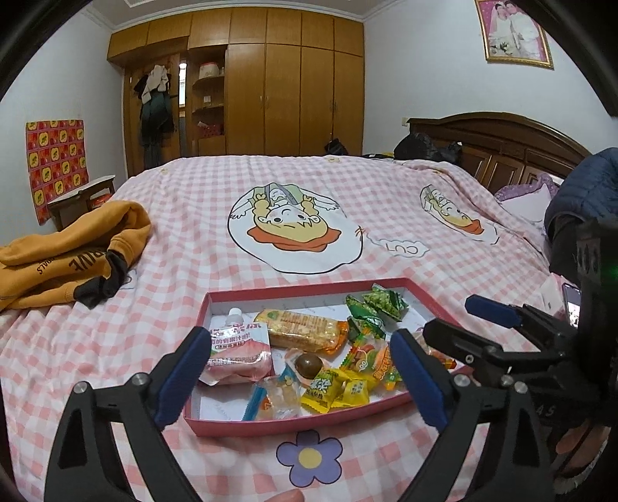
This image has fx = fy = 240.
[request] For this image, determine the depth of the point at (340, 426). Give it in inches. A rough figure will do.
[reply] 6 in
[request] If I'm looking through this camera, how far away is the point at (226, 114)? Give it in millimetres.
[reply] 2099 mm
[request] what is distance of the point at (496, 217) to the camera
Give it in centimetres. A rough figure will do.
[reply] 66 cm
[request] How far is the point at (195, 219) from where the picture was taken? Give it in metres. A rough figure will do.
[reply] 0.46 m
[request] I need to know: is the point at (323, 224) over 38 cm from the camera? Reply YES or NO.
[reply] YES
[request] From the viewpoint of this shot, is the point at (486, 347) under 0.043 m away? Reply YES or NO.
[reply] NO
